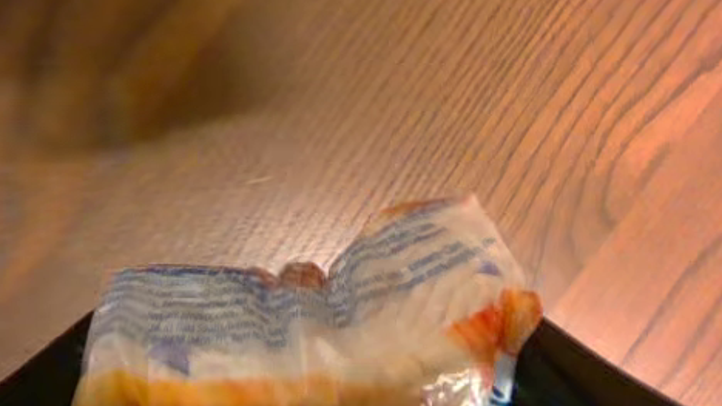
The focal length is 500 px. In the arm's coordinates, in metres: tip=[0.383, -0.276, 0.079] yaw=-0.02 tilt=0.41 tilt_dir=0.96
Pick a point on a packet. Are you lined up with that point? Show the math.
Packet: at (380, 340)
Where the gripper would land: (236, 219)
Gap right in the picture ≈ 0.004 m
Gap up in the picture ≈ 0.014 m (as if seen from straight overhead; perspective puts the point's pixel below the landing spot)
Picture right, in the arm's axes = (cos(yaw), sin(yaw)) = (cos(-0.02), sin(-0.02)) = (1.000, -0.020)
Picture up, in the arm's axes = (-sin(yaw), cos(yaw)) = (0.020, 1.000)
Move = gap right × picture right + gap up × picture up = 0.004 × (1.000, -0.020) + 0.014 × (0.020, 1.000) = (0.004, 0.014) m
New position = tip + move = (0.383, -0.276) + (0.004, 0.014) = (0.387, -0.262) m
Length of the move = √(0.004² + 0.014²) = 0.015 m
Lined up (within 0.02 m)? 0.015 < 0.02, so yes
